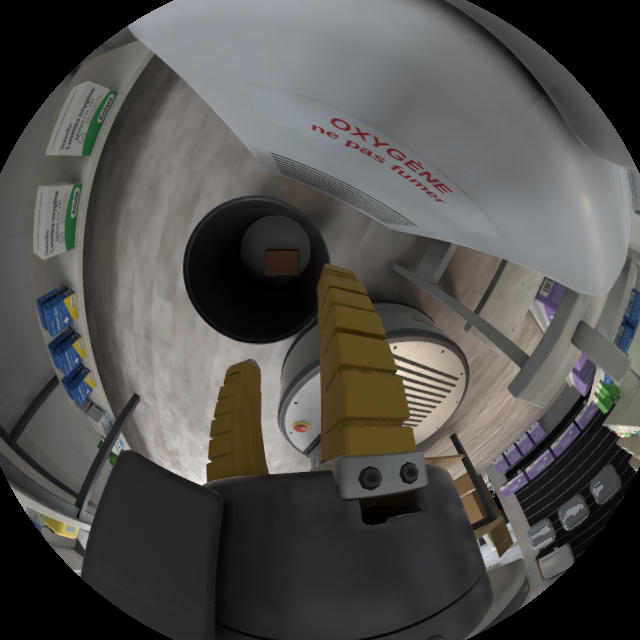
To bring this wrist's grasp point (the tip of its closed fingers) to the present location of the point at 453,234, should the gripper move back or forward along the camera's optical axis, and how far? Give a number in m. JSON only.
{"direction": "forward", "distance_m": 0.067}

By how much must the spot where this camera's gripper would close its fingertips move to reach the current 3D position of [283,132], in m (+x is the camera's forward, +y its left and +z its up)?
(0.000, 0.029, 0.196)

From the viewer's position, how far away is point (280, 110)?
9.6 cm

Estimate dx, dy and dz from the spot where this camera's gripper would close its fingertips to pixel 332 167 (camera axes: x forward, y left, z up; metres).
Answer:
(0.063, -0.020, 0.200)

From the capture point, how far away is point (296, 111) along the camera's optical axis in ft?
0.31

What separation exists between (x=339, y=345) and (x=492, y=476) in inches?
158.81

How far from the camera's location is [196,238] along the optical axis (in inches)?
10.92

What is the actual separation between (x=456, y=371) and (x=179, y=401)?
42.87 inches

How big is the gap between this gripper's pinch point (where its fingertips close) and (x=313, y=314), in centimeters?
20.7

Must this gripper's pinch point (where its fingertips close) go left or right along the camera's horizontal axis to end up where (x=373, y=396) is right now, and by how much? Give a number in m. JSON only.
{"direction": "right", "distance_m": 0.017}

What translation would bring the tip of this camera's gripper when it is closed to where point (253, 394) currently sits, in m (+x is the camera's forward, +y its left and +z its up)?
(-0.027, 0.033, -0.020)

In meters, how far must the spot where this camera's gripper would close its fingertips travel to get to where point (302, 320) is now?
0.22

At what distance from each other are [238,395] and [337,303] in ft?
0.26

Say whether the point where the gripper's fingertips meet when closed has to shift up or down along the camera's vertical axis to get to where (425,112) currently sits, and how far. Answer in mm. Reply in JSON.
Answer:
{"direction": "up", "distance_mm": 114}

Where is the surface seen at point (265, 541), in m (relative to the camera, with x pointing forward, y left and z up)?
(0.020, 0.009, -0.037)

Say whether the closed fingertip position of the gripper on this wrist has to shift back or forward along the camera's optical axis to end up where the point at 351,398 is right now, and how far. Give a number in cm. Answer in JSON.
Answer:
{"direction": "back", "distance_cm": 9.7}

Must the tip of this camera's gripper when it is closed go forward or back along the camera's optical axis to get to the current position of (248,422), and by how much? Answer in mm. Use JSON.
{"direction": "back", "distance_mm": 48}

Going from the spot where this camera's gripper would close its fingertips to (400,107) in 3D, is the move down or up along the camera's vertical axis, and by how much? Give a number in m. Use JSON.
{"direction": "up", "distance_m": 0.121}

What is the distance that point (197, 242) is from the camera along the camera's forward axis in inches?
11.37

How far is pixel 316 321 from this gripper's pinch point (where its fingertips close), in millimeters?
419
